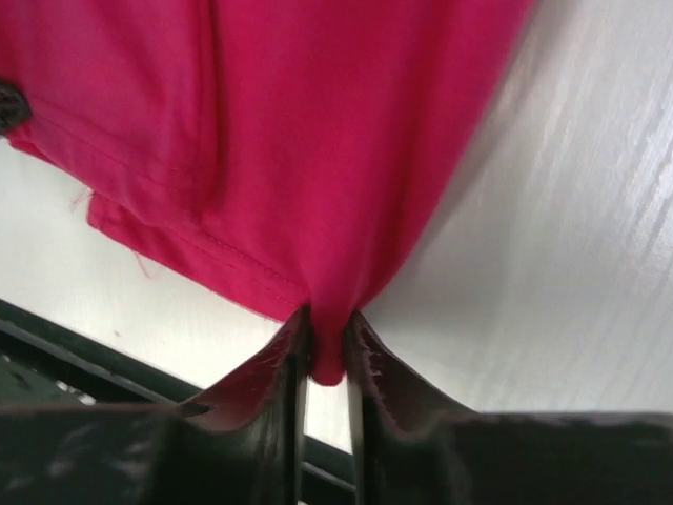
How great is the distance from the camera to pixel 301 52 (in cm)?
11.7

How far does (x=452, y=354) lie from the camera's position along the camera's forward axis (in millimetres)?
139

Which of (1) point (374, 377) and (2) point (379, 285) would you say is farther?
(2) point (379, 285)

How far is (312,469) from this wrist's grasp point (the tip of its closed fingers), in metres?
0.080

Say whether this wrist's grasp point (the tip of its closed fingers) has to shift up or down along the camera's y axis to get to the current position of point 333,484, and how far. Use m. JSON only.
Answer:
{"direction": "down", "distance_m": 0.074}

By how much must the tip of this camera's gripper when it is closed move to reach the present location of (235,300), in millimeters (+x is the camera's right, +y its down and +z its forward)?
(-33, -5, 12)

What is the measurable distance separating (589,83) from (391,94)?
1.73 inches

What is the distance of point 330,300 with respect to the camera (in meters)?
0.135

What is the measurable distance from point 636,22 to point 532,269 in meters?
0.060

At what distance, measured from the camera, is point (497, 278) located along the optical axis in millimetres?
125

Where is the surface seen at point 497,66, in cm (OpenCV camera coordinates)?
(3.6, -4.2, 10.2)

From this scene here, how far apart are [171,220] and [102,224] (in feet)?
0.123

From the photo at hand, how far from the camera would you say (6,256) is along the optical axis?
224 mm

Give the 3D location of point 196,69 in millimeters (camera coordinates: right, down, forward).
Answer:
(-40, -52, 130)

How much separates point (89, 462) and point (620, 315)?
0.123 meters

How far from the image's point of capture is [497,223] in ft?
0.391

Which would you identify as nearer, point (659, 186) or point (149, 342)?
point (659, 186)

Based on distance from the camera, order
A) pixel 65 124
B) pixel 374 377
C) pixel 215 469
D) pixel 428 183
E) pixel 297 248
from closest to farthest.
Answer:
1. pixel 215 469
2. pixel 374 377
3. pixel 428 183
4. pixel 297 248
5. pixel 65 124

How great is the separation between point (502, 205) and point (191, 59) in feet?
0.310

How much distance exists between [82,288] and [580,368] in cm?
20.2

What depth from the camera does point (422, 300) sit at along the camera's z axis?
0.449ft

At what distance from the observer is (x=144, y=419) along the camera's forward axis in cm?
3.4

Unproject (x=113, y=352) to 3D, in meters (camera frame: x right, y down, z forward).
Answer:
(-0.107, 0.048, 0.217)

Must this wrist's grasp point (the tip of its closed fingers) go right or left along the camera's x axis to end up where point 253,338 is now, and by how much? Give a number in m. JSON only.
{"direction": "left", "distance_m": 0.029}

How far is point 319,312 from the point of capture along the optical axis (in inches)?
5.46

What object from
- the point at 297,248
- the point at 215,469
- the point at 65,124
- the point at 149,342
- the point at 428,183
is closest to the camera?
the point at 215,469

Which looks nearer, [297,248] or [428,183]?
[428,183]
